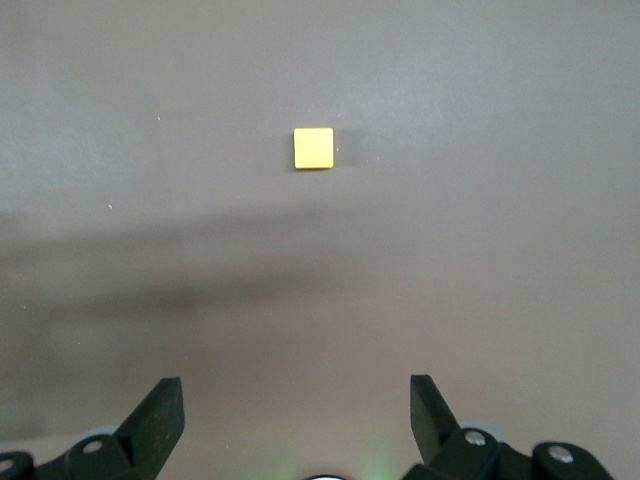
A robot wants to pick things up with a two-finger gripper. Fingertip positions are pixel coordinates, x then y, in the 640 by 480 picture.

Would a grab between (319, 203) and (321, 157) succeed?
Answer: No

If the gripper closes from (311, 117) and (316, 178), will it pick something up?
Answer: Yes

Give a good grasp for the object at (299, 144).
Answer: [[289, 148], [341, 148]]

